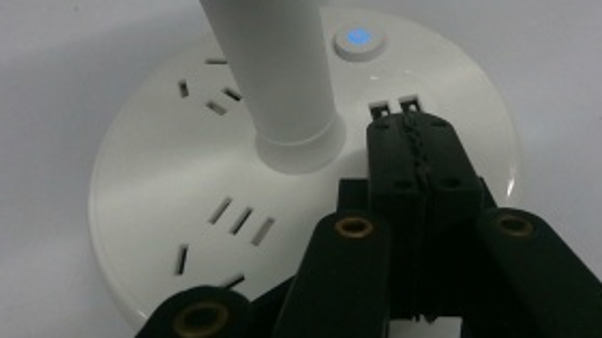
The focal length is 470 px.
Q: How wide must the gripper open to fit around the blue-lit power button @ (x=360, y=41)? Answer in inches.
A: About 0.6 inches across.
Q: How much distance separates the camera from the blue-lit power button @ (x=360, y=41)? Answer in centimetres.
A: I'd say 14.5 centimetres.
